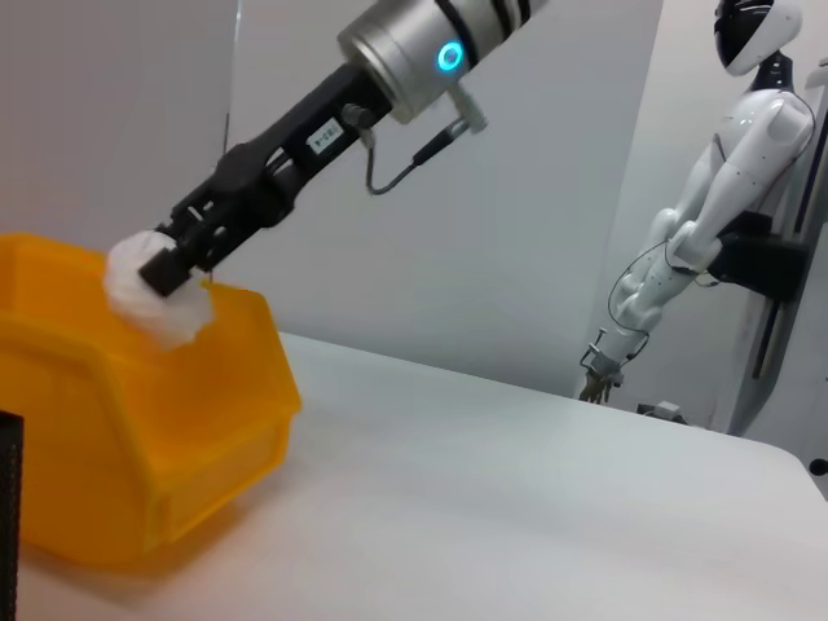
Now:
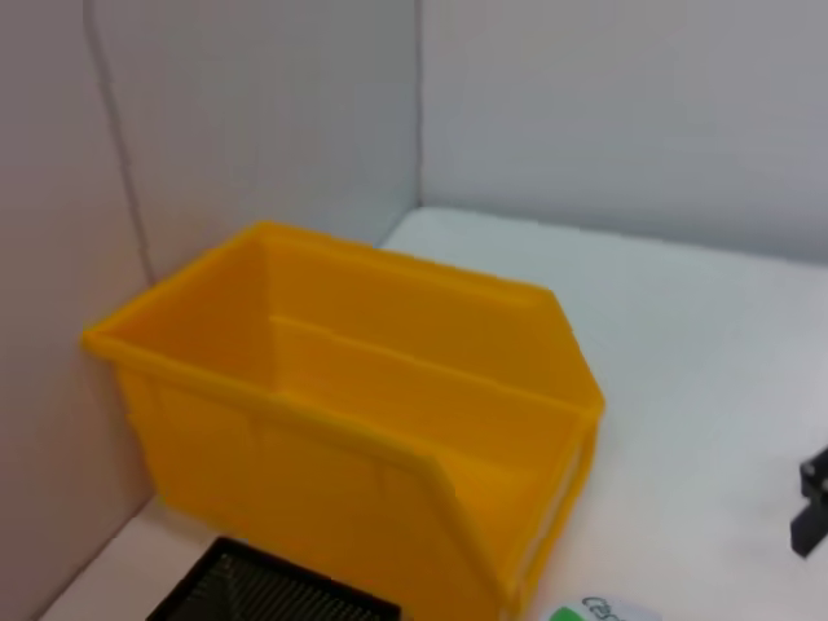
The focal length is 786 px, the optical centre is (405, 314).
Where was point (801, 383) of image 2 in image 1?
[494, 454]
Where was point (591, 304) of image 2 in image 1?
[335, 391]
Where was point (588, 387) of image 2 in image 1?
[287, 386]
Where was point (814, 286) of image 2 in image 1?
[525, 402]
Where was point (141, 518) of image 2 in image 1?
out of view
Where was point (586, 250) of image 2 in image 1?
[344, 360]
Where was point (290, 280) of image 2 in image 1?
[36, 287]
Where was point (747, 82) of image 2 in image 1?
[480, 237]
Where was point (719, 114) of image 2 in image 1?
[460, 262]
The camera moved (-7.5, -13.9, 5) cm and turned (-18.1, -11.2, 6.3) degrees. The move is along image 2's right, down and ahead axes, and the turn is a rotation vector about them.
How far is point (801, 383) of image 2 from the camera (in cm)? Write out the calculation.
Same point in image 1: (494, 454)
Lens distortion: small
Corrected for the turn = (494, 454) rotated by (18.1, 11.2, -6.3) degrees = (657, 184)
Shift in y = 184 - 383 = -199 px
Pixels from centre = 184 - 314 = -130 px
Depth = (focal length · move down - pixels from centre · move ahead) / shift = (786 · (-13.9) - (-130) · 5) / (-199) = (-10925.4 - (-650)) / (-199) = -10275.4 / (-199) = 51.6 cm
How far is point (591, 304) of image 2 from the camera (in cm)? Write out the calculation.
Same point in image 1: (335, 391)
Lens distortion: small
Corrected for the turn = (335, 391) rotated by (18.1, 11.2, -6.3) degrees = (485, 138)
Shift in y = 138 - 304 = -166 px
Pixels from centre = 138 - 314 = -176 px
Depth = (focal length · move down - pixels from centre · move ahead) / shift = (786 · (-13.9) - (-176) · 5) / (-166) = (-10925.4 - (-880)) / (-166) = -10045.4 / (-166) = 60.5 cm
